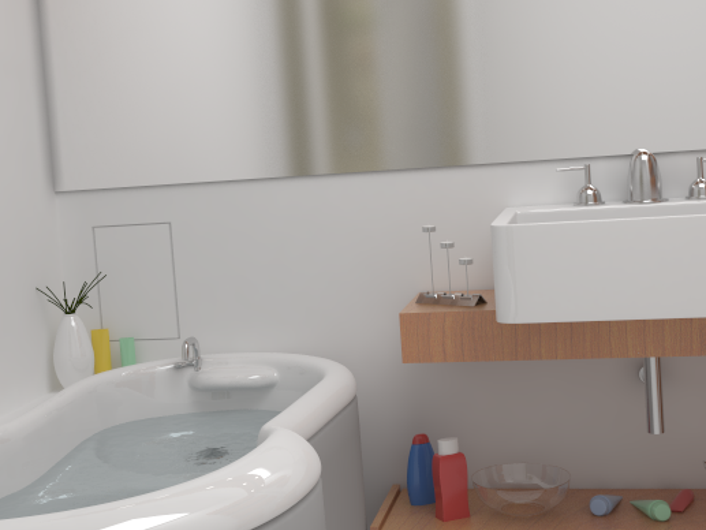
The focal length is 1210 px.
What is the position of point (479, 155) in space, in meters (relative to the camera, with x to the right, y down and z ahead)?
(0.33, -0.29, 3.20)

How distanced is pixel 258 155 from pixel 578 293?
106 cm

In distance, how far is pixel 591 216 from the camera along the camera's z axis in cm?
304

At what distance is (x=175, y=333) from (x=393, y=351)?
24.7 inches

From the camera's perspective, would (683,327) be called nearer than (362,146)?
Yes

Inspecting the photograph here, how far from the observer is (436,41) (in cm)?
318

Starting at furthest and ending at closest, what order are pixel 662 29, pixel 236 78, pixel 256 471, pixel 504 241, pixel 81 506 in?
pixel 236 78
pixel 662 29
pixel 504 241
pixel 81 506
pixel 256 471

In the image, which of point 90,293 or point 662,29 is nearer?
point 662,29

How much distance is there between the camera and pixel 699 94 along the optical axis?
3.08m

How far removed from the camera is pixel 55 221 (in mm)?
3440

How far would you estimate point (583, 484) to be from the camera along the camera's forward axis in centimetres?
326

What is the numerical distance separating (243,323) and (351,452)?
2.10ft

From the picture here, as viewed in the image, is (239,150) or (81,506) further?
(239,150)

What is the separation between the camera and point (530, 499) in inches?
117

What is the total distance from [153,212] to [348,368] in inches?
27.7

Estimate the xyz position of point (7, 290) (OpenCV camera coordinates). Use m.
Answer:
(-0.91, 0.07, 3.14)

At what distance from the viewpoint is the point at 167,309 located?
3.43m

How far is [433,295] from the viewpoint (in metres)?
3.06

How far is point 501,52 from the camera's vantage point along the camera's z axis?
3156mm

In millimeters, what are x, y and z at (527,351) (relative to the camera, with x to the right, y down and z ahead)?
(410, 203, 2886)

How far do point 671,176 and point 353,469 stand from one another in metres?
1.10

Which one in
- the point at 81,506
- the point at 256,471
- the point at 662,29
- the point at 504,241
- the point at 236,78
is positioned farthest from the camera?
the point at 236,78

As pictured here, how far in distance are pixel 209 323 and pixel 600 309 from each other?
121 cm
